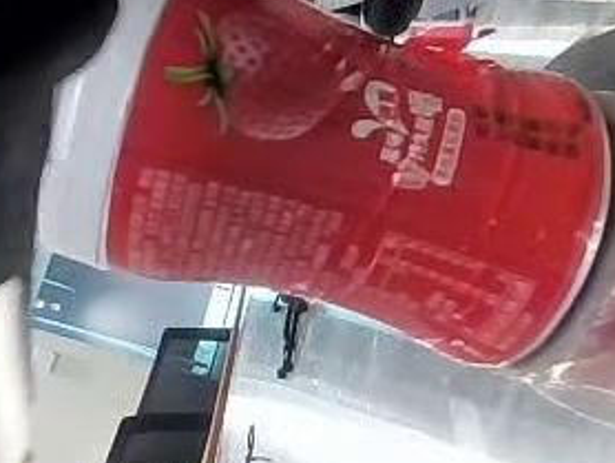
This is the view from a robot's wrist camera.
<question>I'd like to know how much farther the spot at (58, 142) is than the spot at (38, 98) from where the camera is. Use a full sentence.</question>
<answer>The depth offset of the spot at (58, 142) relative to the spot at (38, 98) is 1.9 inches.</answer>
